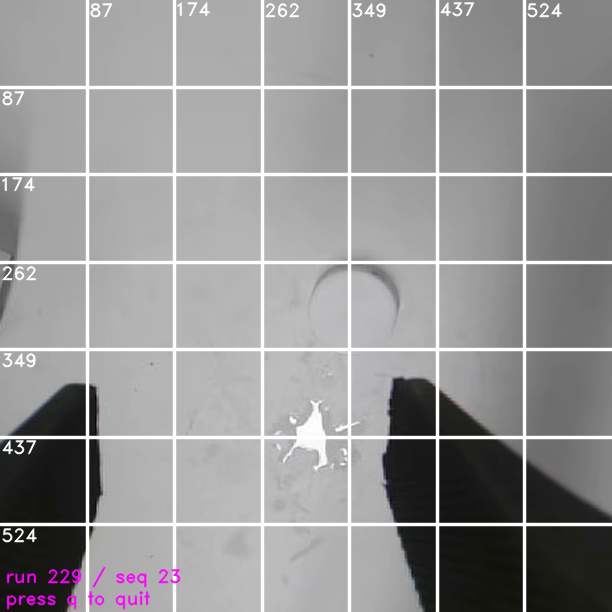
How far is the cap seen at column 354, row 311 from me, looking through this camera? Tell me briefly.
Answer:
Maybe 293 mm.
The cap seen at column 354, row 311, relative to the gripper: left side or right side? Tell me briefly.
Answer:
Right.
